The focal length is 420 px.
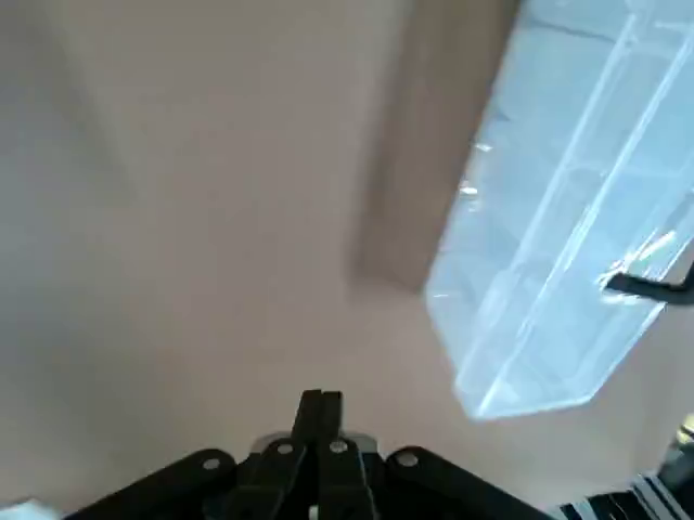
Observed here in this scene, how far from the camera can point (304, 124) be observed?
0.879 feet

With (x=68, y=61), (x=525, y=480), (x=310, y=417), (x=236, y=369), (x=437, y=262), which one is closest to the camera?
(x=310, y=417)

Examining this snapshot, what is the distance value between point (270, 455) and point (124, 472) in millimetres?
447

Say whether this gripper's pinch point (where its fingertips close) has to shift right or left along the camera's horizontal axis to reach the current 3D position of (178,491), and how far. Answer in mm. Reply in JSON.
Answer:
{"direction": "left", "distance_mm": 29}

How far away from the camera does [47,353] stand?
0.334m

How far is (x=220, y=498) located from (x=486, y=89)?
0.278 m

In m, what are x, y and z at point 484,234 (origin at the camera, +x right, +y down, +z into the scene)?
(0.088, -0.018, 0.273)

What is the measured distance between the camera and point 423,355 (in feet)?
1.428

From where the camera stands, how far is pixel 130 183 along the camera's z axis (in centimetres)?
26.8

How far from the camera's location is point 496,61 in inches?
10.58

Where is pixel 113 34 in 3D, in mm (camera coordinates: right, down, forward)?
(-124, -120, 219)

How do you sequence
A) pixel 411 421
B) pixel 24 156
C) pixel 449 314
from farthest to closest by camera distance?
pixel 411 421
pixel 449 314
pixel 24 156

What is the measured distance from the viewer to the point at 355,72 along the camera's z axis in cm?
25.5

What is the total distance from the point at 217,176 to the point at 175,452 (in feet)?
1.071

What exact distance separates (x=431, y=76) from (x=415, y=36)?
2.6cm

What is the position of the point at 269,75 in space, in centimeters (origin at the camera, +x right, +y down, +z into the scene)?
(-4.7, -11.0, 24.7)

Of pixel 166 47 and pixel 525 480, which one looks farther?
pixel 525 480

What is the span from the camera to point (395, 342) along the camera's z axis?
414 millimetres

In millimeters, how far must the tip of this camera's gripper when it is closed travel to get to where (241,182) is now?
178

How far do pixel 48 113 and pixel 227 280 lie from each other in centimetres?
15.4

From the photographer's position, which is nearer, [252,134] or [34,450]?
[252,134]

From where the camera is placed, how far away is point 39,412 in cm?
37.0

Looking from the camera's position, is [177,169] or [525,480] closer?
[177,169]

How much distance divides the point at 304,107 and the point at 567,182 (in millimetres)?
158

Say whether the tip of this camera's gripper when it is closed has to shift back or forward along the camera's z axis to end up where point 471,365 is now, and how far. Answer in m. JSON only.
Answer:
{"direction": "forward", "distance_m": 0.128}

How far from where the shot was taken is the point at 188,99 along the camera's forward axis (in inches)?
9.65

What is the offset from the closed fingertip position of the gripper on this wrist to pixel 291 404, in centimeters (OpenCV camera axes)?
(-5.1, 9.5, 28.3)
